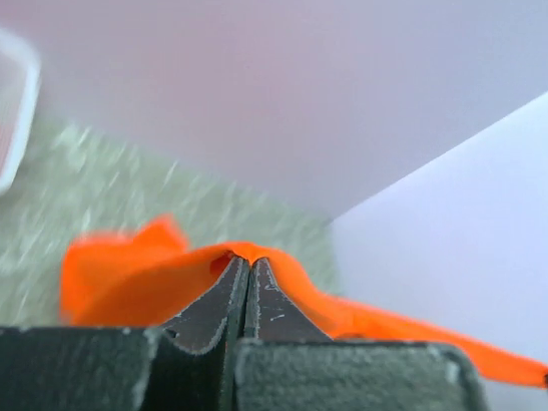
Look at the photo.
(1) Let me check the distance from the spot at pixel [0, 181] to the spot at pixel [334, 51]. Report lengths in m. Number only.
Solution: 0.518
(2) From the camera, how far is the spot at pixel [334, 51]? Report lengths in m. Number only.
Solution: 0.652
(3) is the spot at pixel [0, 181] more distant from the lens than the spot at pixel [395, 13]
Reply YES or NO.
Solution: NO
